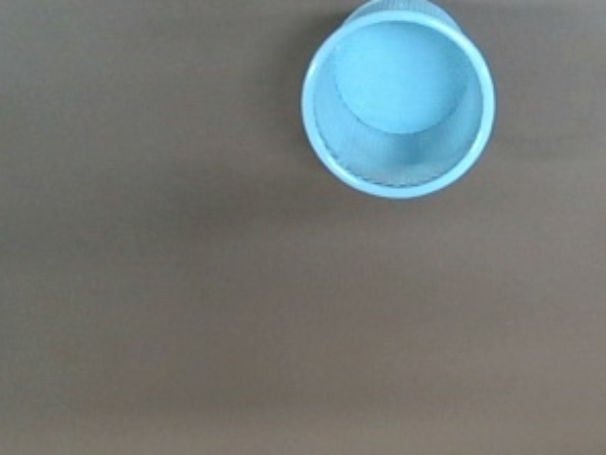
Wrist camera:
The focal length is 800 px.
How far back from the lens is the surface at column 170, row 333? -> 54.8 cm
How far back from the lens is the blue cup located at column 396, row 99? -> 45.8 cm
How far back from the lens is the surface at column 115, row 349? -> 55.9 cm
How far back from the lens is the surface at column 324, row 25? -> 45.6 cm
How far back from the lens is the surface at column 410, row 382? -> 53.5 cm
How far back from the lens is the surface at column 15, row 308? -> 55.8 cm
